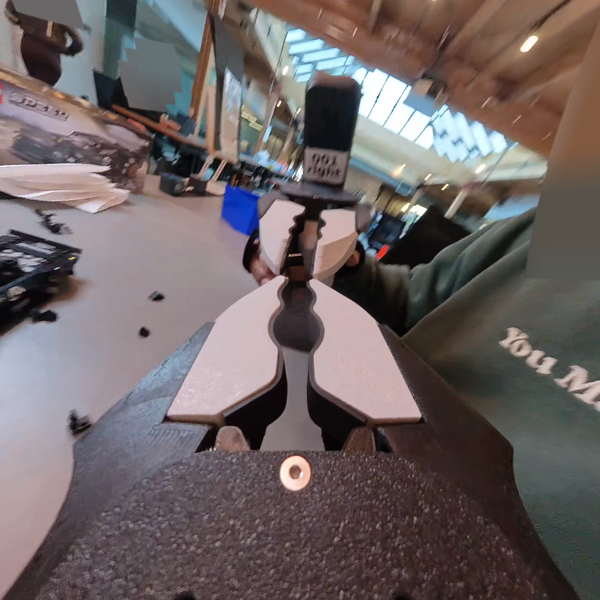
Operator: Find the distance between the grey desk seen at (168, 259) and the camera.
(A) 41.3 cm
(B) 19.3 cm
Robot: A
Operator: Please estimate how far the grey desk seen at (168, 259) lies from the surface at (236, 172).
(A) 42.1 cm
(B) 90.3 cm
(C) 19.6 cm
(D) 193.7 cm
Robot: B
Operator: Estimate the camera's range to the partly built black lego model seen at (29, 263).
(A) 82.2 cm
(B) 44.7 cm
(C) 13.2 cm
(D) 24.3 cm
Robot: D
Operator: Does the surface at (269, 3) appear deeper in the image than the surface at (149, 25)?
(A) Yes
(B) No
Robot: B
Operator: Of the surface at (230, 349) and the surface at (376, 16), is the latter farther from the camera?
(A) No
(B) Yes
Robot: B
